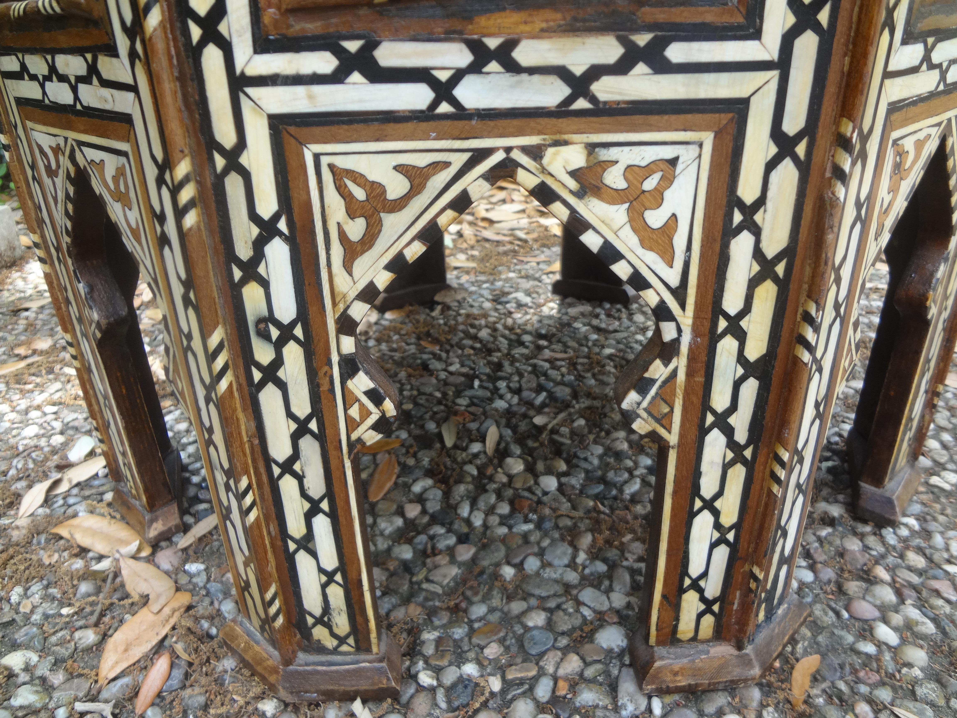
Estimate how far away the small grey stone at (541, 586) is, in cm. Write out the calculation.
Edge pixels: (520, 581), (562, 593)
Real size ≈ 2.1 cm
Size in the image = sqrt((562 - 520)^2 + (593 - 581)^2) = 44 px
Focal length ≈ 690 px
Depth = focal length * real size / size in the image = 690 * 2.1 / 44 = 32.9 cm
